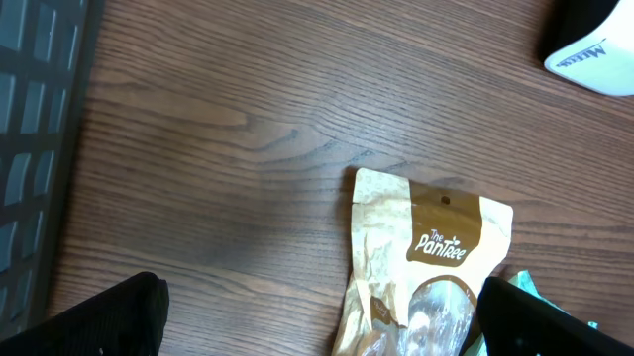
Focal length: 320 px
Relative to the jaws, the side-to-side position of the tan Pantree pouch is eight centimetres right.
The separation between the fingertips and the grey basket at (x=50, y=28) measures eighteen centimetres.
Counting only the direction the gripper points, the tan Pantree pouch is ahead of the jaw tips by twelve centimetres.
